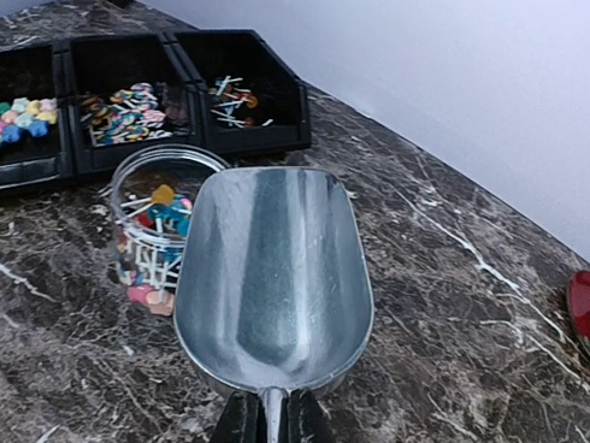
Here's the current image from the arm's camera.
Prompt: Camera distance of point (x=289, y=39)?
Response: 59.4 centimeters

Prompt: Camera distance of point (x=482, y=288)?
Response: 40.4 centimeters

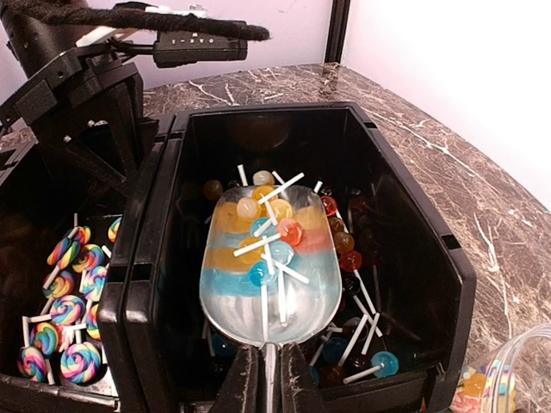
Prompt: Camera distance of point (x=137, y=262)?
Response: 9.2 centimeters

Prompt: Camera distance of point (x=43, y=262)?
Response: 16.6 centimeters

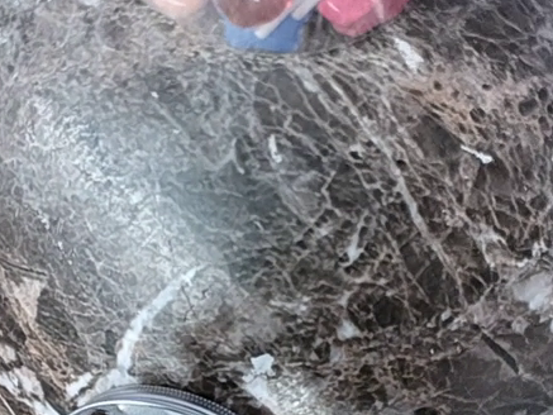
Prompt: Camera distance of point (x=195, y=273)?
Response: 11.2 centimeters

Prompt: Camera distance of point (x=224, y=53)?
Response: 10.4 centimeters

